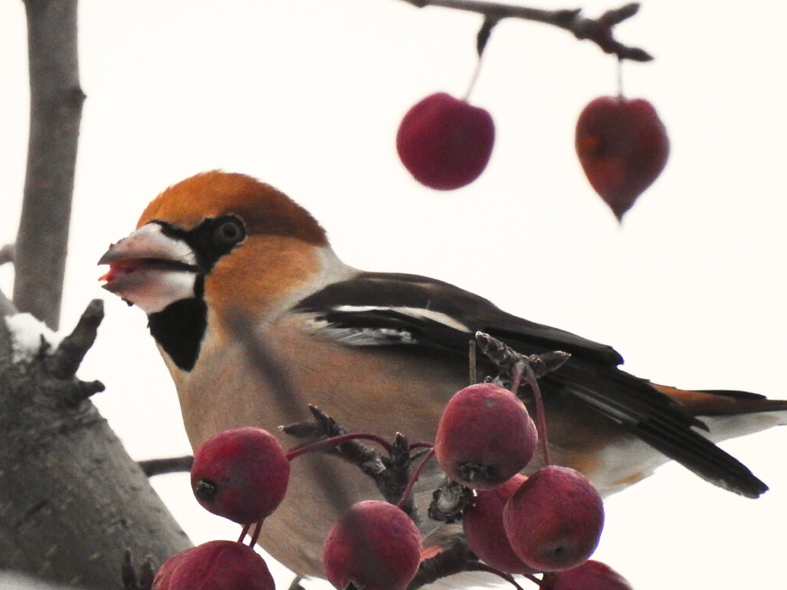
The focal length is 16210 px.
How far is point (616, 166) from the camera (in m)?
3.694
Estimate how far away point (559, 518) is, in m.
3.516
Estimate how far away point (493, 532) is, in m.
3.535
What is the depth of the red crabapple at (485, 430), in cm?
351.4
